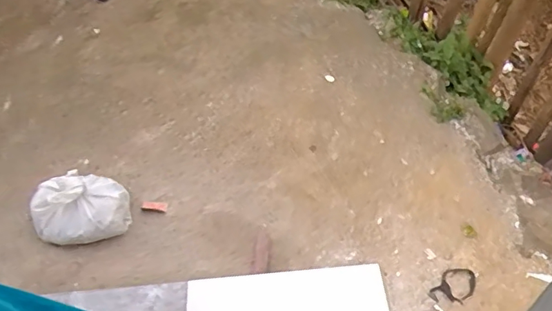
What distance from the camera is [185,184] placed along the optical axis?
4.312ft

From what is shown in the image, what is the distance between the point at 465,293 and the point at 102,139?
1.09 m

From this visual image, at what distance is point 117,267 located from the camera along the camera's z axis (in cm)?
116.4

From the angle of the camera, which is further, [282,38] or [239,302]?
[282,38]

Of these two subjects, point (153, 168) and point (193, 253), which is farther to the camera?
point (153, 168)

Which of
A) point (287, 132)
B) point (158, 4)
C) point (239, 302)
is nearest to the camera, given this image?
point (239, 302)

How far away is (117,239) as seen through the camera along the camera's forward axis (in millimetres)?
1278

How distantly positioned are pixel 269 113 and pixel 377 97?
1.051ft

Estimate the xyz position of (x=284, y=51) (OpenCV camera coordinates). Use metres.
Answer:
(0.028, -0.335, 1.594)

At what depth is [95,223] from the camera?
1208 millimetres

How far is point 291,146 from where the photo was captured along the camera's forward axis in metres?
1.36

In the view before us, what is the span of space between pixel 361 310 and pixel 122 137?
36.88 inches

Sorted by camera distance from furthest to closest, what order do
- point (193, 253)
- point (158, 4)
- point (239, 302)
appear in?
point (158, 4) → point (193, 253) → point (239, 302)

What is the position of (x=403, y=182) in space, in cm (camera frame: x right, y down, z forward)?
(32.0, 6.9, 124.1)

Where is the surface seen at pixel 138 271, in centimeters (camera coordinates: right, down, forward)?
(-31.9, 27.1, 114.9)

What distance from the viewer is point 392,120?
1367 mm

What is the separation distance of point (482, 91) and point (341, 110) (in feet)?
1.56

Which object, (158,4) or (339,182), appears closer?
(339,182)

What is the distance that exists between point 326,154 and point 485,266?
467mm

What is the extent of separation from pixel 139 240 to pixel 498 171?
3.020 feet

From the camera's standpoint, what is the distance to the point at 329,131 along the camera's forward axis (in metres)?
1.34

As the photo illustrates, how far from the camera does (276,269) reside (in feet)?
3.64

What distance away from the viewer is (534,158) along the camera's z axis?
1552 millimetres
